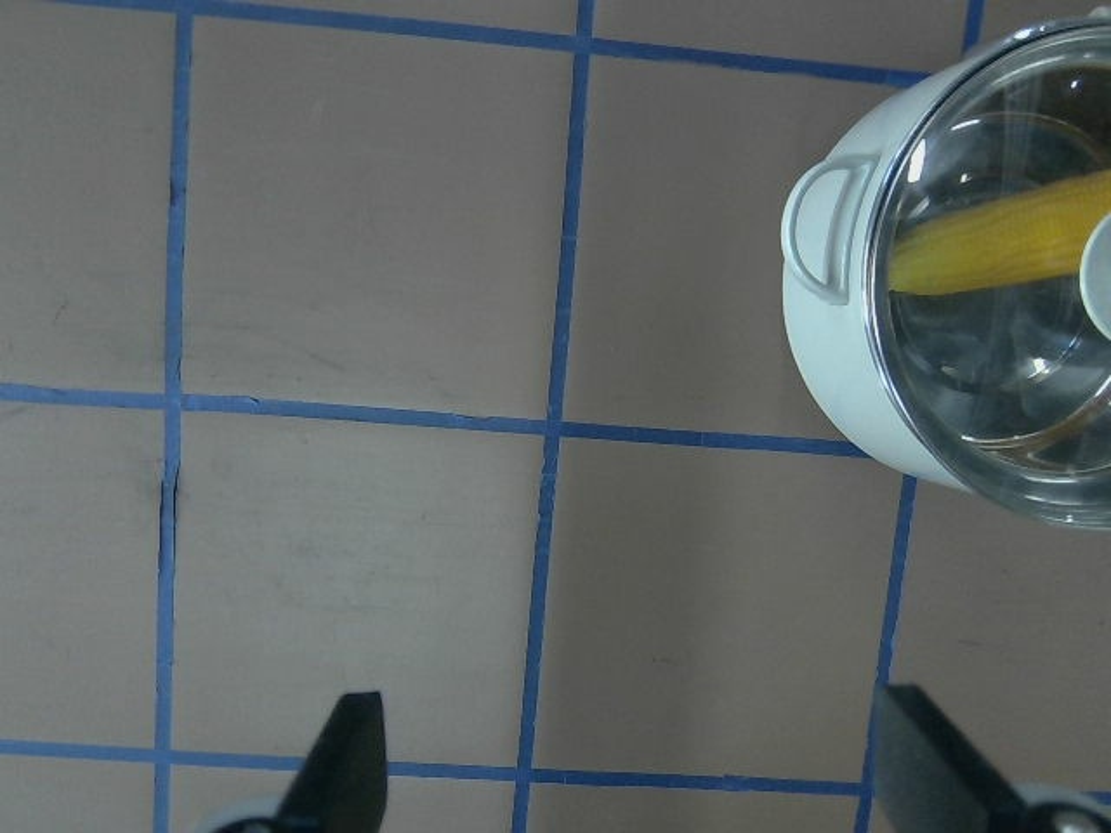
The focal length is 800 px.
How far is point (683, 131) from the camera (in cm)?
50.3
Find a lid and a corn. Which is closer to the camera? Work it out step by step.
Lid: at (990, 325), depth ≈ 48.5 cm
Corn: at (1019, 238), depth ≈ 43.0 cm
Compare the depths: 43.0 < 48.5
Closer to the camera: corn
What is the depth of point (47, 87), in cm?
48.1
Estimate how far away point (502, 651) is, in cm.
53.6
